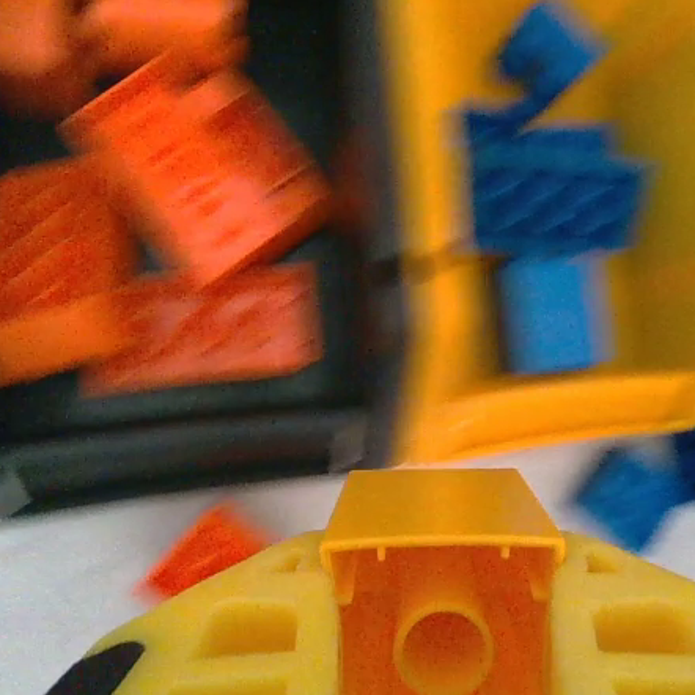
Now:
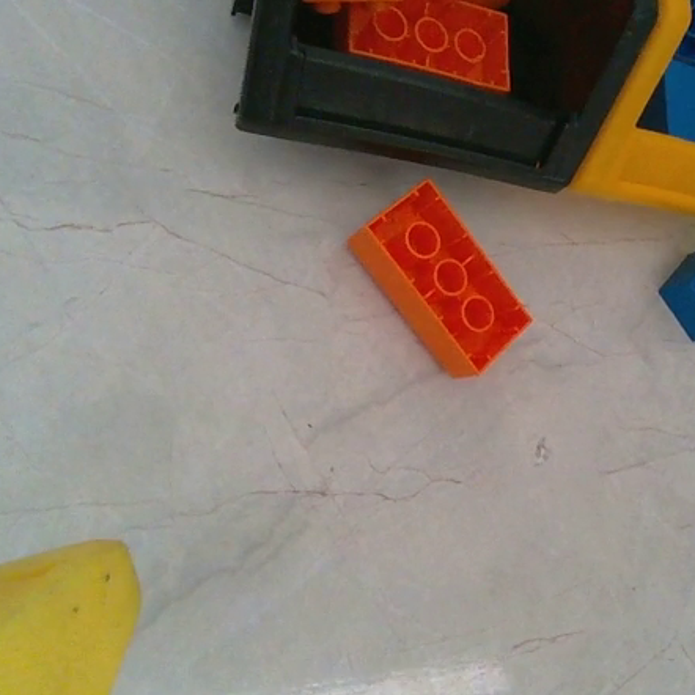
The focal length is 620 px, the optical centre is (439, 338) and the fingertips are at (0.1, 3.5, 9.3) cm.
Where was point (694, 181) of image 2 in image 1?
[562, 422]
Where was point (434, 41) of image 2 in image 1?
[204, 341]
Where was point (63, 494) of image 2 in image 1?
out of view
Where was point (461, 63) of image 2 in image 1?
[245, 354]
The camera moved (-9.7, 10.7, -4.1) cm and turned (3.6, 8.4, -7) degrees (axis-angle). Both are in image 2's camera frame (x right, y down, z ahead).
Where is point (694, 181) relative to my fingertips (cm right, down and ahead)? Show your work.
Match in image 1: (562, 422)
Lens distortion: small
Without the rotation = (562, 422) rotated by (-3.6, -8.4, 7) degrees = (457, 469)
Shift in y = 469 - 181 = 288 px
Pixels from centre = 469 - 338 = 131 px
Depth = (focal length * move down - pixels from centre * move ahead) / shift = (620 * 10.7 - 131 * (-4.1)) / 288 = (6634 - (-537.1)) / 288 = 7171.1 / 288 = 24.9 cm
Right of the camera = (x - centre x) * depth / focal length = (694 - 439) * 24.9 / 620 = 10.2 cm
Down from the camera = (y - centre y) * depth / focal length = (181 - 338) * 24.9 / 620 = -6.3 cm
Offset = (right, down, depth) - fingertips = (10.2, -6.3, 24.9) - (0.1, 3.5, 9.3) = (10.1, -9.8, 15.6) cm
Is that point where the fingertips would close? no
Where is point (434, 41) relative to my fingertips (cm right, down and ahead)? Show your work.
Match in image 1: (204, 341)
Lens distortion: small
Without the rotation = (204, 341) rotated by (-3.6, -8.4, 7) degrees = (92, 345)
Shift in x = 92 - 434 = -342 px
Pixels from centre = 92 - 439 = -347 px
Depth = (focal length * move right - pixels from centre * move ahead) / shift = (620 * (-9.7) - (-347) * (-4.1)) / (-342) = (-6014 - 1422.7) / (-342) = -7436.7 / (-342) = 21.7 cm
Right of the camera = (x - centre x) * depth / focal length = (434 - 439) * 21.7 / 620 = -0.2 cm
Down from the camera = (y - centre y) * depth / focal length = (41 - 338) * 21.7 / 620 = -10.4 cm
Offset = (right, down, depth) - fingertips = (-0.2, -10.4, 21.7) - (0.1, 3.5, 9.3) = (-0.3, -13.9, 12.4) cm
Is that point where the fingertips would close? no
